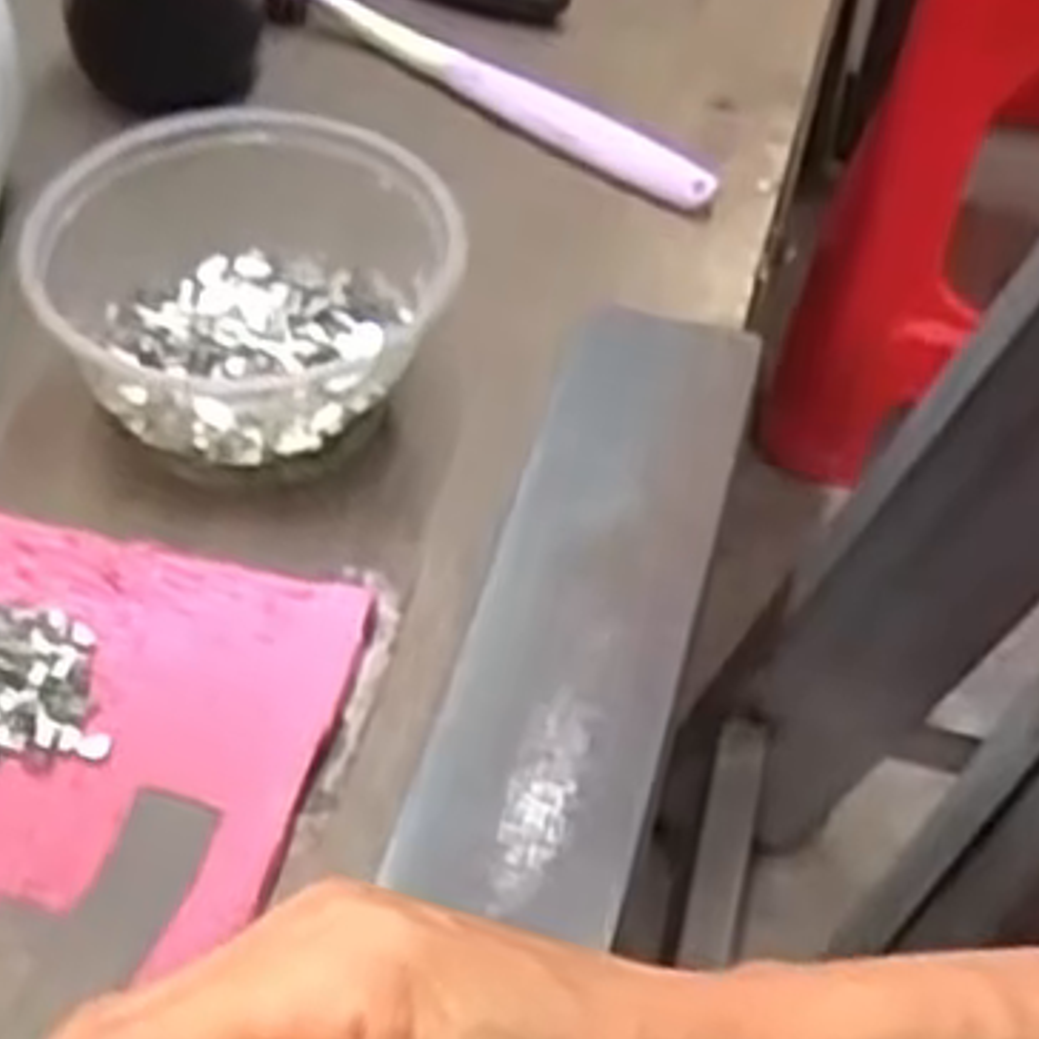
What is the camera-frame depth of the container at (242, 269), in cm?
48.1
